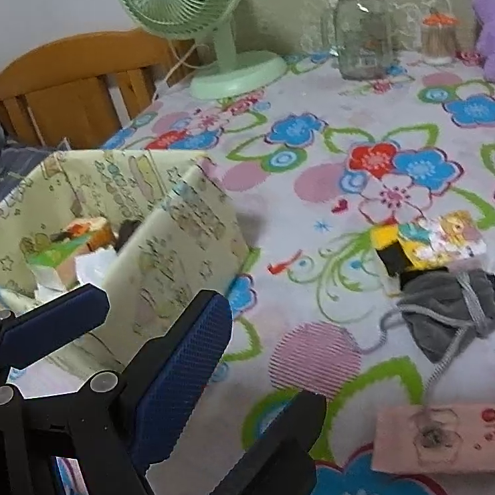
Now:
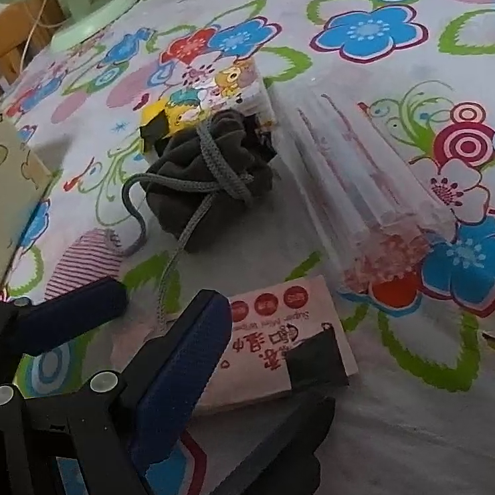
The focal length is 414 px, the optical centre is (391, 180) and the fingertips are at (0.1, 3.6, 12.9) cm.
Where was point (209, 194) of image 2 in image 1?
[462, 327]
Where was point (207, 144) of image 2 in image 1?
[470, 295]
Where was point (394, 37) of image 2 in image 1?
out of view
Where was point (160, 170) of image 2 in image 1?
[429, 306]
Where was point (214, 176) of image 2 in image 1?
[472, 319]
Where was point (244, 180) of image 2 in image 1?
[488, 322]
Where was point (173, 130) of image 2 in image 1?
[416, 265]
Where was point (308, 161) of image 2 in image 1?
out of view
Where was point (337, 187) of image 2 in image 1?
out of view
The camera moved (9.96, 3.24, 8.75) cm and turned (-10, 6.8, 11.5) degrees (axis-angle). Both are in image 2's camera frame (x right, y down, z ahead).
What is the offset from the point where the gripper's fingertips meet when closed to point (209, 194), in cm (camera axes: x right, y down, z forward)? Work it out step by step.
Same point in image 1: (462, 327)
Lens distortion: too large to triangulate
Estimated depth ≈ 15.4 cm
Right of the camera ≈ -7.3 cm
Down from the camera ≈ 0.5 cm
Offset = (right, down, depth) − fingertips = (-7.3, 0.5, 15.4) − (0.1, 3.6, 12.9) = (-7.4, -3.1, 2.5) cm
Between the fingers? no
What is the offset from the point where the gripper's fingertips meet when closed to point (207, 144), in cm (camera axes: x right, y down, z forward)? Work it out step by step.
Same point in image 1: (470, 295)
Lens distortion: too large to triangulate
Estimated depth ≈ 15.1 cm
Right of the camera ≈ -7.3 cm
Down from the camera ≈ -1.4 cm
Offset = (right, down, depth) − fingertips = (-7.3, -1.4, 15.1) − (0.1, 3.6, 12.9) = (-7.4, -5.0, 2.2) cm
Between the fingers? no
